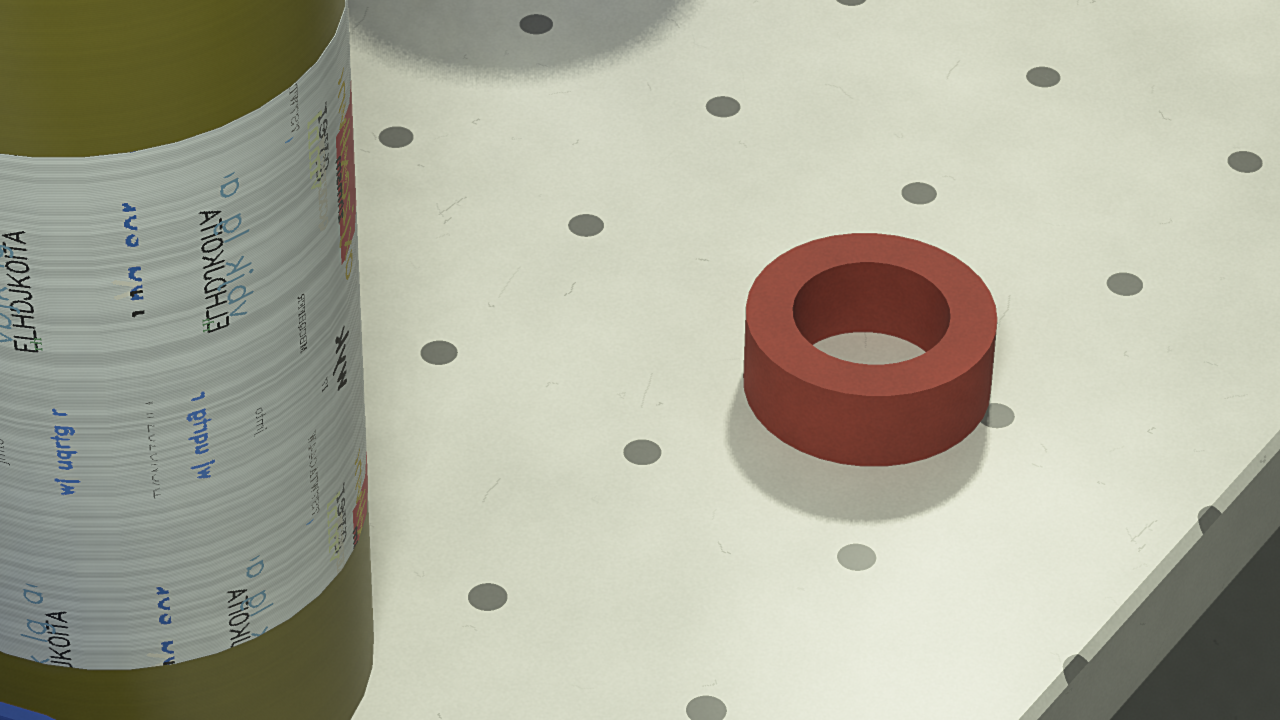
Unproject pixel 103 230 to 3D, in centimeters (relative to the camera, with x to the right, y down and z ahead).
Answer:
(-8.6, -2.1, 67.5)

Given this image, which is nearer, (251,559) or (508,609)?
(251,559)

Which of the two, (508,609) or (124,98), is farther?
(508,609)

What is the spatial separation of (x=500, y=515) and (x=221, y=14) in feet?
0.642

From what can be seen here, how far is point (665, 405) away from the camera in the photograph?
0.855 meters

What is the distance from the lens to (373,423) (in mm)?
850

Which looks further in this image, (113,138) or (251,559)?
(251,559)

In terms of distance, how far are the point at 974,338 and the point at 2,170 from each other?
9.63 inches

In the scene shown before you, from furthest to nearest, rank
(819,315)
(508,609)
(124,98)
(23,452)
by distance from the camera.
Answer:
(819,315)
(508,609)
(23,452)
(124,98)

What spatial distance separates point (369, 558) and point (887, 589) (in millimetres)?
104

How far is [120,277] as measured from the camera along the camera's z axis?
0.682 meters

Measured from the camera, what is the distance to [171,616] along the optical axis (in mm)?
734

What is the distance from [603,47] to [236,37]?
0.290 metres

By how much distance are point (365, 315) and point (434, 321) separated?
0.048ft

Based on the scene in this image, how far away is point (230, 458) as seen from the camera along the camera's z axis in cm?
71.7

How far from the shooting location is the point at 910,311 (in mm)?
866

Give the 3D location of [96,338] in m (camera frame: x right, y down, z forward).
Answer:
(-0.089, -0.004, 0.690)

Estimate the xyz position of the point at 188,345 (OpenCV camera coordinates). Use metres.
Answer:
(-0.075, -0.002, 0.696)

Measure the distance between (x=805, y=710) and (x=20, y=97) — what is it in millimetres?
214

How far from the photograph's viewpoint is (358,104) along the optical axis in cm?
93.0

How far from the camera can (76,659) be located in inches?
29.11

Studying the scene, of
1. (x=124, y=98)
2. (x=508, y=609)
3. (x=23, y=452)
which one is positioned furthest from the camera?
(x=508, y=609)

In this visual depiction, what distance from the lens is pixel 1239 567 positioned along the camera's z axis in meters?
0.860
